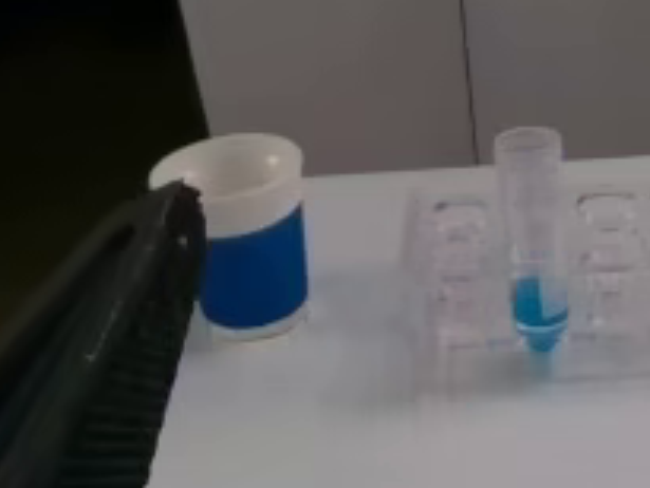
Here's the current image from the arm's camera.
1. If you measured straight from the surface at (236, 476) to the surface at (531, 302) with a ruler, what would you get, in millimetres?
157 millimetres
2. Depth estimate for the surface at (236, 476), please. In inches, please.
18.8 inches
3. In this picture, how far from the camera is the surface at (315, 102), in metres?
1.401 metres
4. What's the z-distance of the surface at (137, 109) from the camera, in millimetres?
2980 millimetres
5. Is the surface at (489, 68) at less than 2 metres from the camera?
yes
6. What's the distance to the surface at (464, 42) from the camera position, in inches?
58.2 inches
